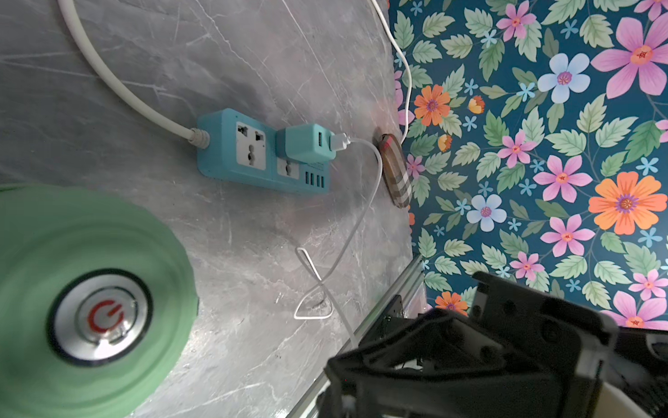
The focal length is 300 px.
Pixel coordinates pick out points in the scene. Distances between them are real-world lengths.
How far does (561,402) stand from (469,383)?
1.39 inches

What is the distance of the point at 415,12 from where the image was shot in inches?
28.75

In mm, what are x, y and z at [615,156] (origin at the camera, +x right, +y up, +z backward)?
(580, 101, -586)

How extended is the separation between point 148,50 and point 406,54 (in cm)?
65.9

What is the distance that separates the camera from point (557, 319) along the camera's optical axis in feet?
0.35

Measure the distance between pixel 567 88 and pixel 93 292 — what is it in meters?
0.80

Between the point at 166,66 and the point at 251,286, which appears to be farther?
the point at 251,286

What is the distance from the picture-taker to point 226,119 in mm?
254

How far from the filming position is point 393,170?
0.59 m

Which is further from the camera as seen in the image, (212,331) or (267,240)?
(267,240)

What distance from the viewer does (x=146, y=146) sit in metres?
0.23

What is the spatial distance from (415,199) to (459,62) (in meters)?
0.32

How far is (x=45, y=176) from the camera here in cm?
18.2

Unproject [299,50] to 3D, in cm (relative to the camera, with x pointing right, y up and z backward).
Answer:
(-4.2, 18.6, -39.9)

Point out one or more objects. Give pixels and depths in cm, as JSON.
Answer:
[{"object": "grey tabletop", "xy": [227, 30], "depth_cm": 30.4}]

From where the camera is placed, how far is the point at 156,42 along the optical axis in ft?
0.80

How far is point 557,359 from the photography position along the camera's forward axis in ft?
0.33

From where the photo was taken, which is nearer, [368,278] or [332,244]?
[332,244]
